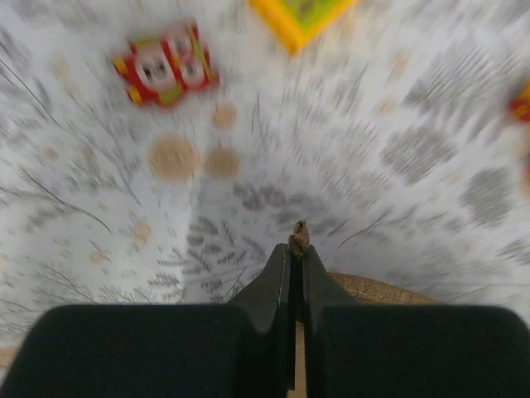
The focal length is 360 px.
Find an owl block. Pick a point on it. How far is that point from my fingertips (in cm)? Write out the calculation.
Where the fingertips would meet: at (297, 247), depth ≈ 14.9 cm
Owl block: at (166, 70), depth ≈ 27.0 cm
Ahead = object depth − fingertip depth = 27.0 − 14.9 = 12.1 cm
Right of the fingertips ≈ -10.3 cm
Down from the fingertips ≈ -12.0 cm
Distance = √(ahead² + right² + down²) = √(12.1² + (-10.3)² + (-12.0)²) = 19.9 cm
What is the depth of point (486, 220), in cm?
35.9
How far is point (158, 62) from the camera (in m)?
0.269
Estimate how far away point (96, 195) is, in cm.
28.8
